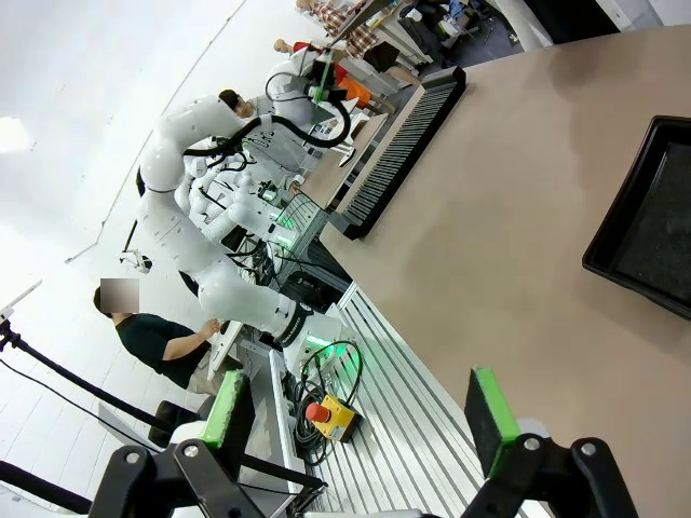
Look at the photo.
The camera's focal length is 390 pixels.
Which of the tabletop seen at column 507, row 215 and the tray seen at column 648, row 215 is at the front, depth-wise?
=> The tray
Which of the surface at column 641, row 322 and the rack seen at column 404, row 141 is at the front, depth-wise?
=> The surface at column 641, row 322
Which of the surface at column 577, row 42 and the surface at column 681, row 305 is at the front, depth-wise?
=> The surface at column 681, row 305
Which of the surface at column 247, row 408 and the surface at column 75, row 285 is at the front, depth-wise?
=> The surface at column 247, row 408
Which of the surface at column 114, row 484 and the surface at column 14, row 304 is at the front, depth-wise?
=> The surface at column 114, row 484
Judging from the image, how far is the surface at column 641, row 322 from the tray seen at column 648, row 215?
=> About 10.2 centimeters
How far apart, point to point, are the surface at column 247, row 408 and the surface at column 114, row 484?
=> About 6.1 centimeters
